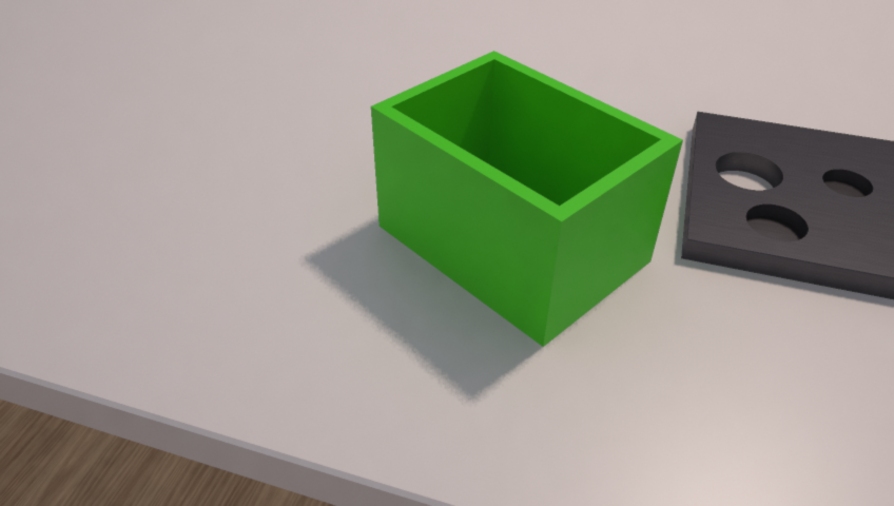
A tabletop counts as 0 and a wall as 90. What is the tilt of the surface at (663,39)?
0°

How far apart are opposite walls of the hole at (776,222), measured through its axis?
3.4 cm

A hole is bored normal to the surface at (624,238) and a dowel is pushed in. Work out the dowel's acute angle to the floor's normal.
90°

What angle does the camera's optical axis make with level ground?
42°

